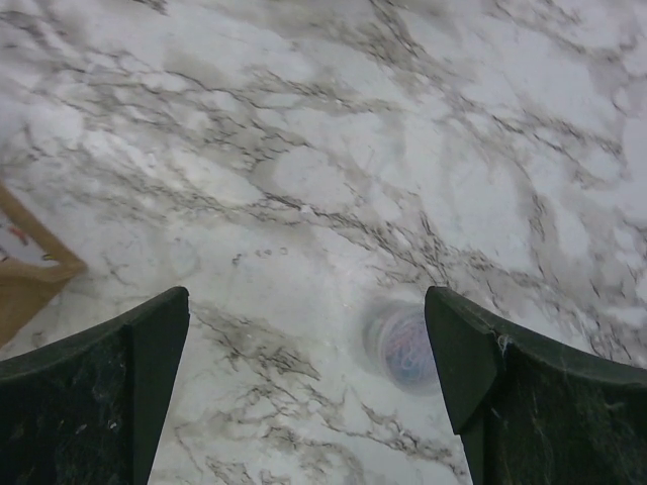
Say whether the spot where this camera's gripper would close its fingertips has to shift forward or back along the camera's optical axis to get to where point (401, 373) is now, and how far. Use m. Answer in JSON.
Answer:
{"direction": "forward", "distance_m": 0.132}

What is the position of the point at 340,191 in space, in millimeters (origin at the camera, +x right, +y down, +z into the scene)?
(12, -42, 317)

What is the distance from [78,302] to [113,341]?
231mm

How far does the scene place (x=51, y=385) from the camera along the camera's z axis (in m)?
0.071

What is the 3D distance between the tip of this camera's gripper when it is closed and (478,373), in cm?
6.8

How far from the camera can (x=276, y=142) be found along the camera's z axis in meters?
0.313

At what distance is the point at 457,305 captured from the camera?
11.9cm

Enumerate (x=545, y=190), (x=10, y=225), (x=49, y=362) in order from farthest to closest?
(x=545, y=190), (x=10, y=225), (x=49, y=362)

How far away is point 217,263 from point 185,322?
159 millimetres

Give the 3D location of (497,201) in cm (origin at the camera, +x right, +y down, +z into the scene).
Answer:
(14.6, -3.6, 33.5)

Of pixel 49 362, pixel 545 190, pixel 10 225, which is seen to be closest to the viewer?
pixel 49 362

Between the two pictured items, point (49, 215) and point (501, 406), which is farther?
point (49, 215)

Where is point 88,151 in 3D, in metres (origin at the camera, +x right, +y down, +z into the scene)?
(-0.176, -0.069, 0.293)

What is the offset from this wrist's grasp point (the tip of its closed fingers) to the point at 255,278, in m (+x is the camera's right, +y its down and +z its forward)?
(-0.047, 0.008, 0.154)

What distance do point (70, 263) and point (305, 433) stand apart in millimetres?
213

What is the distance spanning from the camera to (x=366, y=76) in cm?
32.7

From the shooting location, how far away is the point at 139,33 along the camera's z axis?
304 millimetres

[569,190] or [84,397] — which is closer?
[84,397]

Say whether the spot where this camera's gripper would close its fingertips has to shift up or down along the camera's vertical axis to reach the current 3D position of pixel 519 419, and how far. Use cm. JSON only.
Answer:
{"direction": "down", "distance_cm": 1.8}

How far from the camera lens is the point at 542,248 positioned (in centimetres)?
33.7

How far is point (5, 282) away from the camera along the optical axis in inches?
8.50

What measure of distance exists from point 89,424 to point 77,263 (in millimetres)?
239

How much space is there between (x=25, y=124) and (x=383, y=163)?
10.65 inches

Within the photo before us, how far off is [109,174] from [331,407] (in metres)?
0.242

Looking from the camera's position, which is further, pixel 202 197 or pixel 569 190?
pixel 569 190

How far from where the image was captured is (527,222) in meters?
0.337

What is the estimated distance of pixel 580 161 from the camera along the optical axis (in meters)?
0.348
